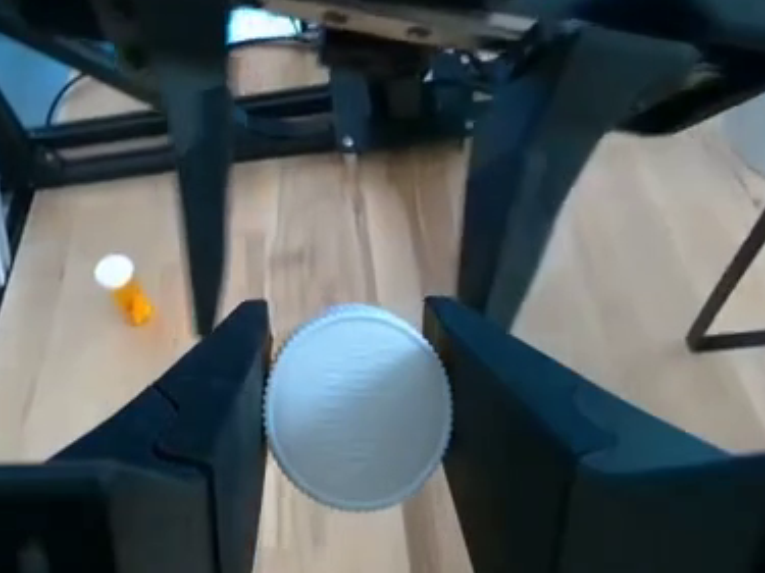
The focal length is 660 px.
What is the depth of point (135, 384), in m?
0.484
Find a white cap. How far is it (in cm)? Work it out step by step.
Position in the image: (355, 396)
Endpoints: (302, 327), (411, 492)
Apparent span = sqrt((411 - 302)**2 + (492 - 327)**2) = 198 px
Actual span ~ 2.6 cm
Depth = focal length * actual span / apparent span = 660 * 2.6 / 198 = 8.7 cm
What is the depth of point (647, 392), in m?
0.419
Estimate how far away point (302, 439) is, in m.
0.089
